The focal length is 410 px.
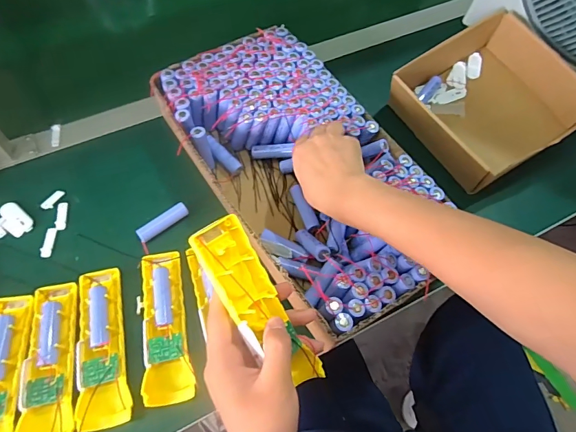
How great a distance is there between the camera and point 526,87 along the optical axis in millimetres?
648

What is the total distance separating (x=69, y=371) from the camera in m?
0.417

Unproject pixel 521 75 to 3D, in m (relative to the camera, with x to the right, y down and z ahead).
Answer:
(0.369, -0.223, 0.643)

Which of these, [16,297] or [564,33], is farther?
[564,33]

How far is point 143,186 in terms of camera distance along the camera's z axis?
21.73 inches

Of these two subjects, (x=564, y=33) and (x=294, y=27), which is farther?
(x=294, y=27)

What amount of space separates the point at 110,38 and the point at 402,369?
1.184m

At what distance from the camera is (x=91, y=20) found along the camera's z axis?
3.167 feet

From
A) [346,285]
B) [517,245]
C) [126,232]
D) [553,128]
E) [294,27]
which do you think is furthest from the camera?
[294,27]

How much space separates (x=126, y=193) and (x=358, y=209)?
0.321 meters

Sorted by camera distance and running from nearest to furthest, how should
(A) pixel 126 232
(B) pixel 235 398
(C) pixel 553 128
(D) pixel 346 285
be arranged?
(B) pixel 235 398 → (D) pixel 346 285 → (A) pixel 126 232 → (C) pixel 553 128

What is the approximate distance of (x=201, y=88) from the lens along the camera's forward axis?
0.529m

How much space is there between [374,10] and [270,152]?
144.4 cm

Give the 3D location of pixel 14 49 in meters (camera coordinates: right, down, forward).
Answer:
(-0.577, -0.351, 0.857)

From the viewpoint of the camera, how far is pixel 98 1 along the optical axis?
37.82 inches

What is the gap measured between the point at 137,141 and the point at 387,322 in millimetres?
942

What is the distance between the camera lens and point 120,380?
413 mm

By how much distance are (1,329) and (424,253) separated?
0.437 metres

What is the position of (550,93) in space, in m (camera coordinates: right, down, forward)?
(0.397, -0.185, 0.615)

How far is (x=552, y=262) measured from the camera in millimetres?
314

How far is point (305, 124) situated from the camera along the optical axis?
52.3 centimetres

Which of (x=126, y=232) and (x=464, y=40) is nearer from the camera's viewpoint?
(x=126, y=232)

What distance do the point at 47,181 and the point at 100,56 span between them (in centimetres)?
60.4
